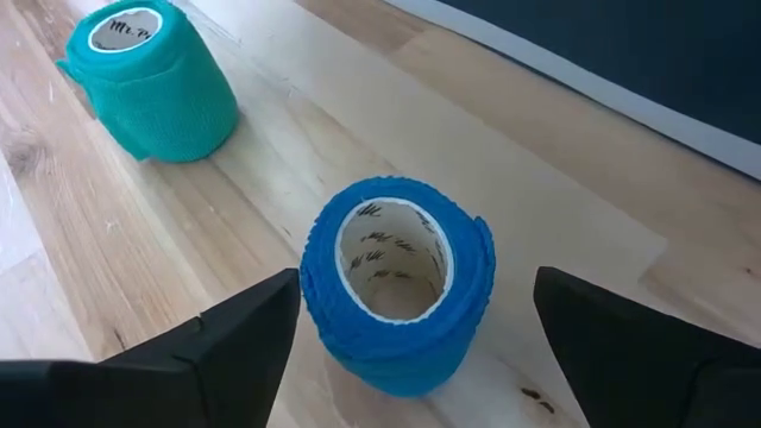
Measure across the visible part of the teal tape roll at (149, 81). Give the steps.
Actual span: about 5.5 cm
Edge pixels: (99, 121), (203, 43)
Apparent span = sqrt((203 - 99)^2 + (121 - 43)^2) = 130 px
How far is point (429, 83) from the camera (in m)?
0.188
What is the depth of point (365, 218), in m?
0.099
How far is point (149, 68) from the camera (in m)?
0.141
